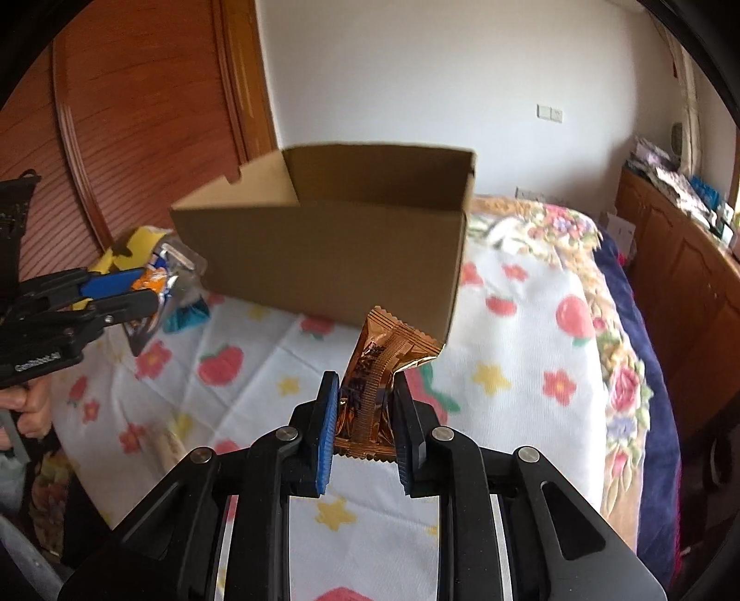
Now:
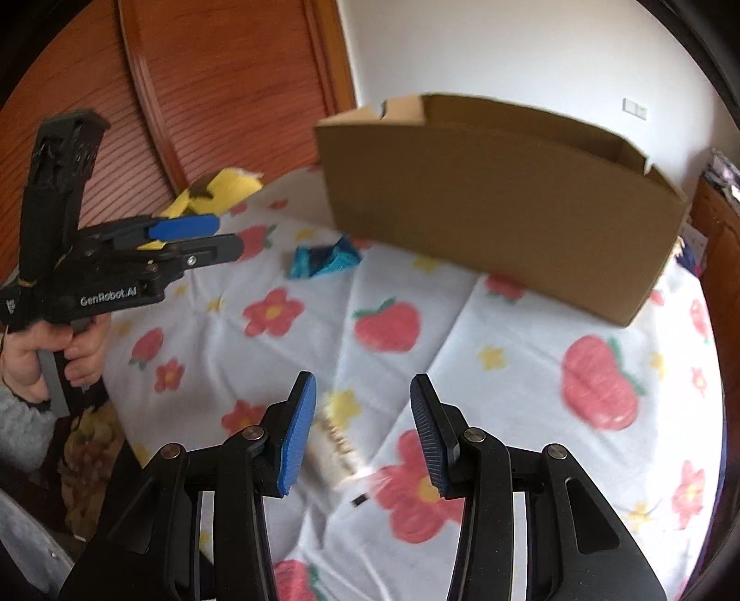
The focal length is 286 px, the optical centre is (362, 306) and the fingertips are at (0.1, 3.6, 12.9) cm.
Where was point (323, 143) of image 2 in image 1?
[178, 223]
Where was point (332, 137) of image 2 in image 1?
[184, 218]
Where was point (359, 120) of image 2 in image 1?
[207, 199]
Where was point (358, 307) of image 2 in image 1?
[203, 352]
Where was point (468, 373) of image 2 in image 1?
[267, 399]
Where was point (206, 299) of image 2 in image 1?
[113, 352]
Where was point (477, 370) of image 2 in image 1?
[275, 396]
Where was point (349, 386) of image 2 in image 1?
[189, 412]
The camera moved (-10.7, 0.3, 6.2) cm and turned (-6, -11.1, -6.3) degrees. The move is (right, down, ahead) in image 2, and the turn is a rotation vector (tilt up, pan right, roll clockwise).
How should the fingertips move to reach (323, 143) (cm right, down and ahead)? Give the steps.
In image 1: (178, 223)
Lens distortion: too large to triangulate
Depth by eye ≈ 22.2 cm
Right of the camera ≈ -3.4 cm
Down from the camera ≈ -14.4 cm
From the fingertips = (right, down, depth) - fingertips = (-3.4, -14.4, 22.2) - (0.1, 3.6, 12.9) = (-3.5, -18.0, 9.3) cm
Between the fingers? no
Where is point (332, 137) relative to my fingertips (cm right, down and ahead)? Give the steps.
In image 1: (184, 218)
Lens distortion: too large to triangulate
Depth by eye ≈ 21.1 cm
Right of the camera ≈ -2.5 cm
Down from the camera ≈ -14.4 cm
From the fingertips = (right, down, depth) - fingertips = (-2.5, -14.4, 21.1) - (0.1, 3.6, 12.9) = (-2.6, -18.0, 8.2) cm
Between the fingers? no
